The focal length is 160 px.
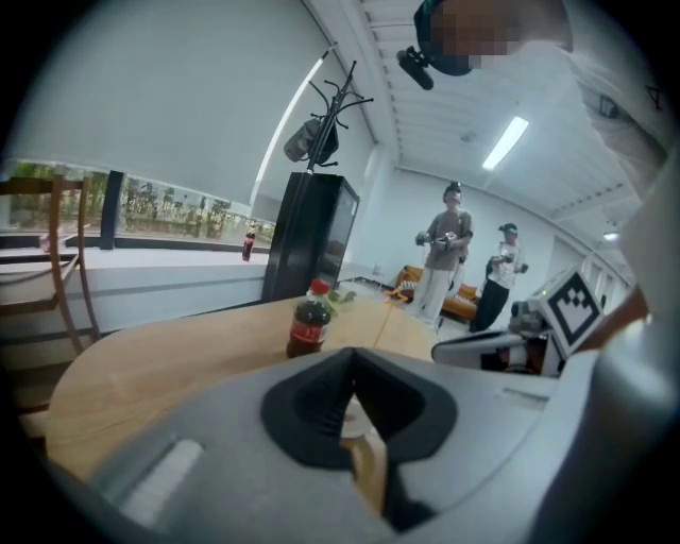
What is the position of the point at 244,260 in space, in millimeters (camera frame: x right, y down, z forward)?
(-657, -51, 942)

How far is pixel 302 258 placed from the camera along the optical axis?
91.9 centimetres

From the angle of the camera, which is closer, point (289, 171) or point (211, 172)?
point (211, 172)

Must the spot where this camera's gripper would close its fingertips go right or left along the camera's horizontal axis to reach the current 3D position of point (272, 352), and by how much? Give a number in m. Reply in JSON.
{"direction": "left", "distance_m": 0.141}

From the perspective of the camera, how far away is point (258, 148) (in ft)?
2.76

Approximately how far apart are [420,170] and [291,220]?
3307mm

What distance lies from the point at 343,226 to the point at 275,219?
1.939 ft

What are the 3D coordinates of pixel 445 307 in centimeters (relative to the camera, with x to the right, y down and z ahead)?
(160.0, 62.4, 227.9)

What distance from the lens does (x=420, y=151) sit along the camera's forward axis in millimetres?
2485

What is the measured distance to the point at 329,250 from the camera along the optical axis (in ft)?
3.22

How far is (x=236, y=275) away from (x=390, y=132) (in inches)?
111.53

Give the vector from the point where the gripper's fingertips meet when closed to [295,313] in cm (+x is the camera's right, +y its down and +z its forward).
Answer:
(-8.3, 1.5, 12.1)

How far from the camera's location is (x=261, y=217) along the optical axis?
3.589 feet

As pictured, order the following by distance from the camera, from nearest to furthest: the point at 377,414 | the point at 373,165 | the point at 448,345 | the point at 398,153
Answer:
1. the point at 377,414
2. the point at 448,345
3. the point at 373,165
4. the point at 398,153

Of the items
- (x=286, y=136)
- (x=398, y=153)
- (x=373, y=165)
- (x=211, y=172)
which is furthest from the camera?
(x=398, y=153)

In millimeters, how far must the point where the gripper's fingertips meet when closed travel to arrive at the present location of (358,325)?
381

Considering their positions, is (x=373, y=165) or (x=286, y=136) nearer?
(x=286, y=136)

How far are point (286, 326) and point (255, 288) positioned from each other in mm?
817

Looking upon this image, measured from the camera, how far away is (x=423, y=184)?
2926 mm

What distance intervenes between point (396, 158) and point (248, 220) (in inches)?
123.46

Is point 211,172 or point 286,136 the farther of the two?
point 286,136

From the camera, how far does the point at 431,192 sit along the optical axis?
9.445 feet

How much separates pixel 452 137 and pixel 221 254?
3.31 m

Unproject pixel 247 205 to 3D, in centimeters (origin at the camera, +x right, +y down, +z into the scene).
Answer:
(-67.7, -43.4, 95.5)

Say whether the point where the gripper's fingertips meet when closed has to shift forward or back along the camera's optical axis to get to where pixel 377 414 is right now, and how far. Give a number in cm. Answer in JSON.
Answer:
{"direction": "back", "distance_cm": 4.0}

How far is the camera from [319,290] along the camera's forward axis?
0.23 m

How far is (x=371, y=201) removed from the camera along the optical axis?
2463 mm
